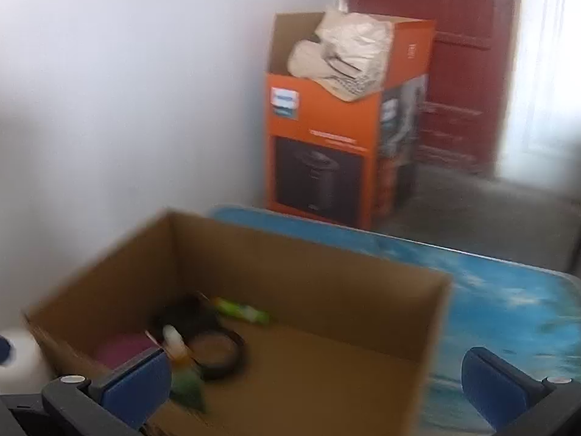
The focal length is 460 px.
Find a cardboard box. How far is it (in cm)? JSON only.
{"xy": [340, 161], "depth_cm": 142.1}
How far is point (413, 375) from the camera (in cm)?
42.0
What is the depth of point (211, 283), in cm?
48.7
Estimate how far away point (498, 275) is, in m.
0.574
